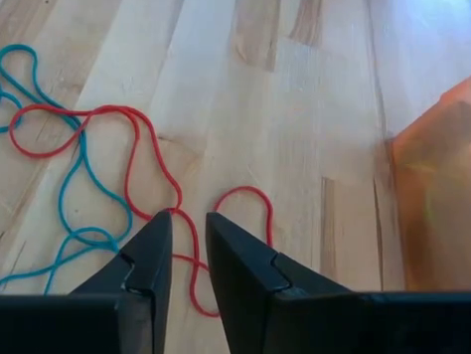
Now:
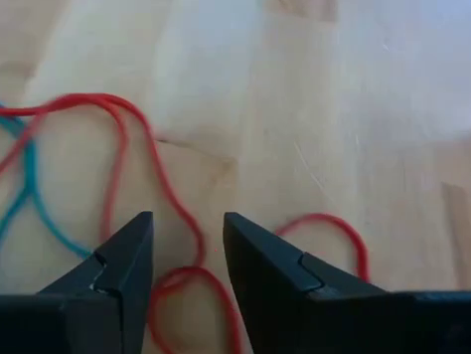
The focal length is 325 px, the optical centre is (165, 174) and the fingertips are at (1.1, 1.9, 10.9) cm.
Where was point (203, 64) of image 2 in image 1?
[187, 91]
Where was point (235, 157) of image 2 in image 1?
[202, 151]
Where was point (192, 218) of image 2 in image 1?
[176, 183]
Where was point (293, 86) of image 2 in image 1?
[241, 110]
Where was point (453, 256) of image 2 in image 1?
[321, 216]
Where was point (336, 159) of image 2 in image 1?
[262, 157]
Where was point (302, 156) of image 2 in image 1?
[242, 153]
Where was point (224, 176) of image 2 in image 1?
[195, 161]
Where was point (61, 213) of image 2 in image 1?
[101, 175]
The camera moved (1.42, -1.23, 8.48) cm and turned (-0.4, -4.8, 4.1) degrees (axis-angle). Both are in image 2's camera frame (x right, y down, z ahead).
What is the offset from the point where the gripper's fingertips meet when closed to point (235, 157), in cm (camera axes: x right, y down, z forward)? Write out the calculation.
Same point in image 1: (202, 151)
Lens distortion: small
With the camera's turn undone = (202, 151) rotated by (0.4, 4.8, -4.1) degrees = (228, 145)
Shift in y = 145 - 157 = -12 px
Pixels from centre = 145 - 174 = -29 px
Depth = (focal length × move down - pixels from centre × move ahead) / shift = (325 × (-1.23) - (-29) × 8.48) / (-12) = (-399.75 - (-245.92)) / (-12) = -153.83 / (-12) = 12.8 cm
Right of the camera = (x - centre x) × depth / focal length = (235 - 165) × 12.8 / 325 = 2.8 cm
Down from the camera = (y - centre y) × depth / focal length = (157 - 174) × 12.8 / 325 = -0.7 cm
Offset = (right, down, depth) - fingertips = (2.8, -0.7, 12.8) - (1.1, 1.9, 10.9) = (1.7, -2.6, 1.9) cm
Between the fingers? no
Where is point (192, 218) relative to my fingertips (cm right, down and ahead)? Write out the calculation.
Same point in image 1: (176, 183)
Lens distortion: small
With the camera's turn undone = (176, 183) rotated by (0.4, 4.8, -4.1) degrees = (204, 179)
Shift in y = 179 - 218 = -39 px
Pixels from centre = 179 - 174 = 5 px
Depth = (focal length × move down - pixels from centre × move ahead) / shift = (325 × (-1.23) - 5 × 8.48) / (-39) = (-399.75 - 42.4) / (-39) = -442.15 / (-39) = 11.3 cm
Right of the camera = (x - centre x) × depth / focal length = (192 - 165) × 11.3 / 325 = 0.9 cm
Down from the camera = (y - centre y) × depth / focal length = (218 - 174) × 11.3 / 325 = 1.5 cm
Offset = (right, down, depth) - fingertips = (0.9, 1.5, 11.3) - (1.1, 1.9, 10.9) = (-0.2, -0.4, 0.4) cm
Between the fingers? yes
